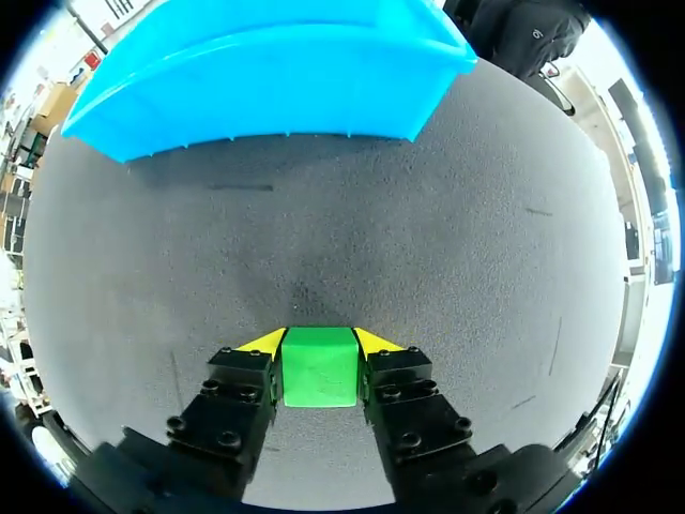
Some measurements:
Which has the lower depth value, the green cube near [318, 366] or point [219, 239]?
The green cube near [318, 366].
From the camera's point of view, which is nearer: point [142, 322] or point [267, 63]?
Point [267, 63].
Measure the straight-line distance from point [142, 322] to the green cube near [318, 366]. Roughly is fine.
11cm.
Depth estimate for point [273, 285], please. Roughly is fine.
10cm.
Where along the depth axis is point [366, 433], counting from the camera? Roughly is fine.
9cm.
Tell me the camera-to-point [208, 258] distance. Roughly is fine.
10cm.
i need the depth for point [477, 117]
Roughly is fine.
12cm.
